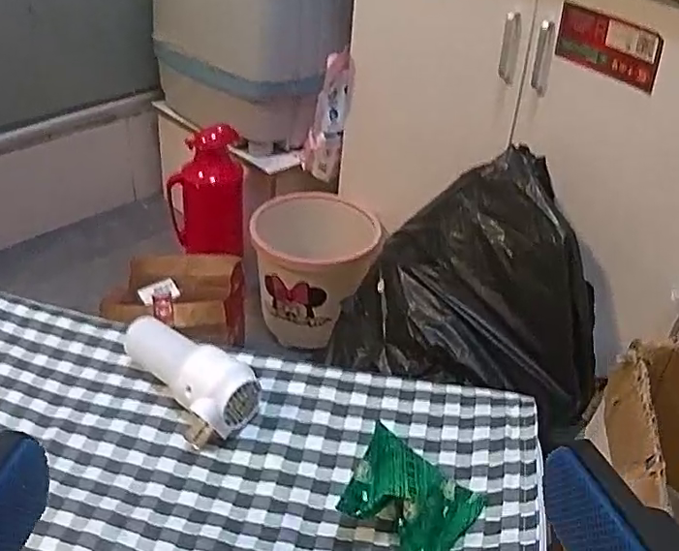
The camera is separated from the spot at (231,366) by 0.346m.
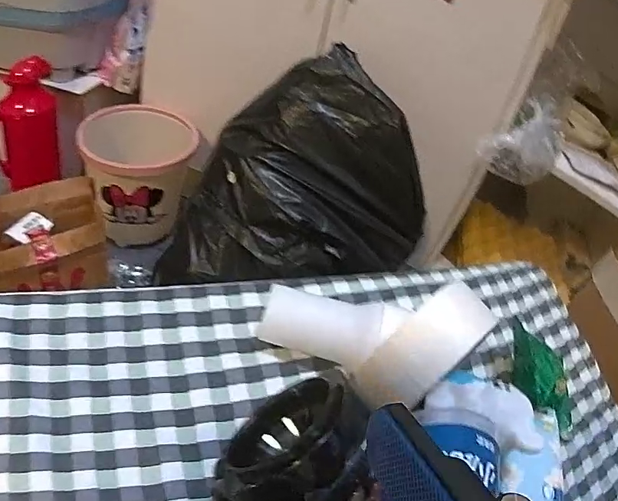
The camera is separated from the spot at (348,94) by 0.712m.
